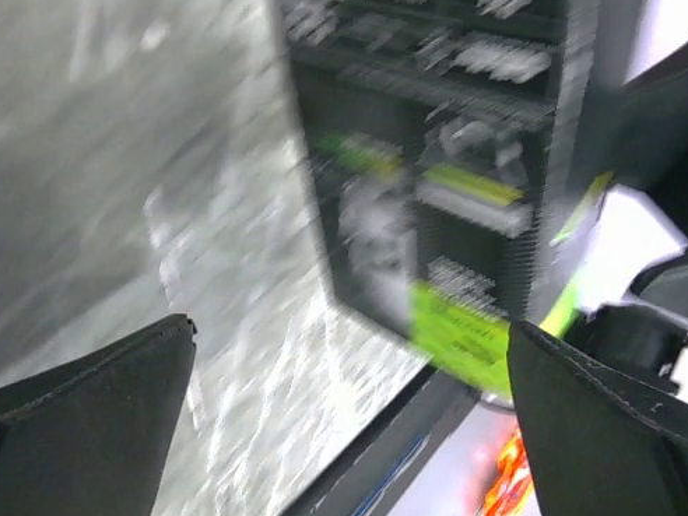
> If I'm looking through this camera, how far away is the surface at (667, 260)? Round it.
15 centimeters
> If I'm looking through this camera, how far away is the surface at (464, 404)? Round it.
53 centimeters
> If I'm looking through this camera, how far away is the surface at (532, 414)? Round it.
12 centimeters
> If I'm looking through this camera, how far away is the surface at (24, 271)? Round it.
14 centimeters
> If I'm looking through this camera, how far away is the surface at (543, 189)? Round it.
13 centimeters
